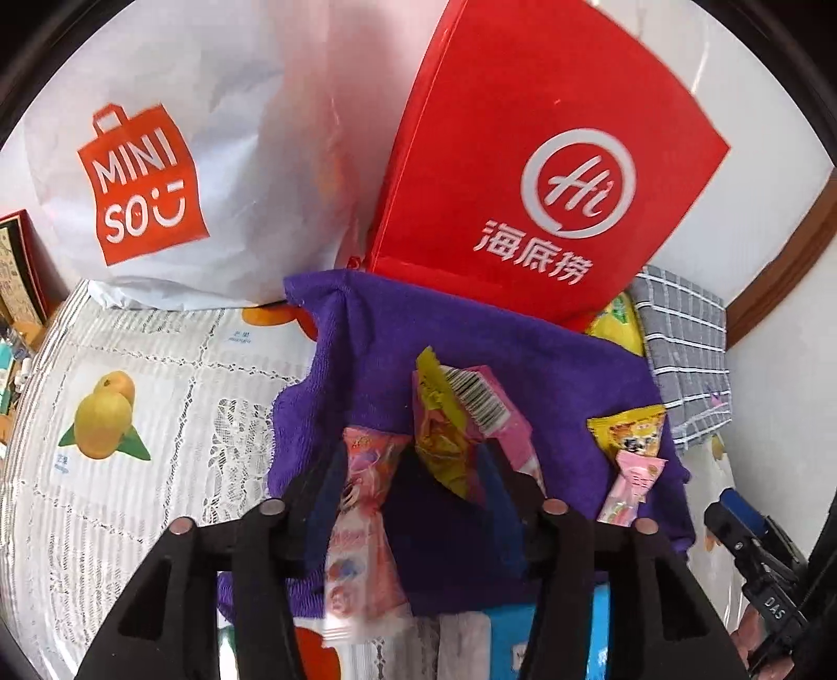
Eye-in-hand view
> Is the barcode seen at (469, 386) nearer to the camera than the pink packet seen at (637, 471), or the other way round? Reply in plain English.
The closer one is the barcode.
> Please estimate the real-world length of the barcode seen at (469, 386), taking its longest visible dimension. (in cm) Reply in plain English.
3.2 centimeters.
